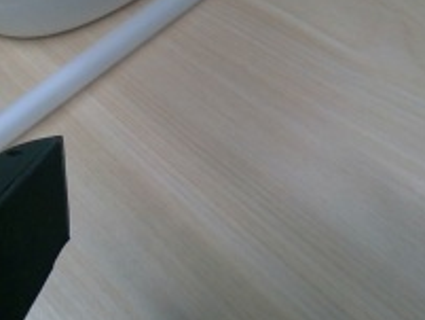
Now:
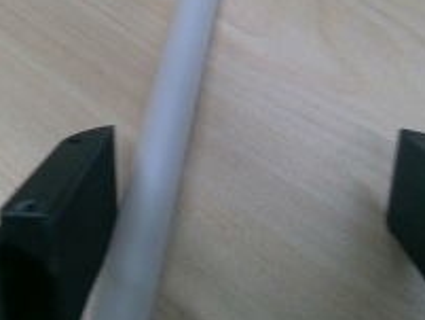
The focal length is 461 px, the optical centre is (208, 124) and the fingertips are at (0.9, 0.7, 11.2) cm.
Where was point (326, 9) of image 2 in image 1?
[413, 32]
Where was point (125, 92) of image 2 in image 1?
[264, 84]
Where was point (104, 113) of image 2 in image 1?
[250, 96]
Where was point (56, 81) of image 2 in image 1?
[216, 76]
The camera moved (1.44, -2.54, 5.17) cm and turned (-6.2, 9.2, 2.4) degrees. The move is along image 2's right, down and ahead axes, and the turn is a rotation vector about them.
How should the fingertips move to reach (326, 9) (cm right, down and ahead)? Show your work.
In image 1: (413, 32)
Lens distortion: small
Without the rotation = (413, 32) rotated by (6.2, -9.2, -2.4) degrees = (329, -21)
Parallax in y = -21 - 9 = -30 px
Pixels from centre = -21 - 124 = -145 px
Depth = (focal length * move down - pixels from centre * move ahead) / parallax = (461 * (-2.54) - (-145) * 5.17) / (-30) = (-1170.94 - (-749.65)) / (-30) = -421.29 / (-30) = 14.0 cm
Right of the camera = (x - centre x) * depth / focal length = (326 - 208) * 14.0 / 461 = 3.6 cm
Down from the camera = (y - centre y) * depth / focal length = (9 - 124) * 14.0 / 461 = -3.5 cm
From the fingertips = (right, down, depth) - fingertips = (3.6, -3.5, 14.0) - (0.9, 0.7, 11.2) = (2.7, -4.2, 2.8) cm
Is that point where the fingertips would close? no
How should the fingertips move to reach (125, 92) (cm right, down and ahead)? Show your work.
In image 1: (264, 84)
Lens distortion: small
Without the rotation = (264, 84) rotated by (6.2, -9.2, -2.4) degrees = (187, 33)
Parallax in x = 187 - 125 = 62 px
Pixels from centre = 187 - 208 = -21 px
Depth = (focal length * move right - pixels from centre * move ahead) / parallax = (461 * 1.44 - (-21) * 5.17) / 62 = (663.84 - (-108.57)) / 62 = 772.41 / 62 = 12.5 cm
Right of the camera = (x - centre x) * depth / focal length = (125 - 208) * 12.5 / 461 = -2.3 cm
Down from the camera = (y - centre y) * depth / focal length = (92 - 124) * 12.5 / 461 = -0.9 cm
From the fingertips = (right, down, depth) - fingertips = (-2.3, -0.9, 12.5) - (0.9, 0.7, 11.2) = (-3.2, -1.6, 1.3) cm
Is that point where the fingertips would close? no
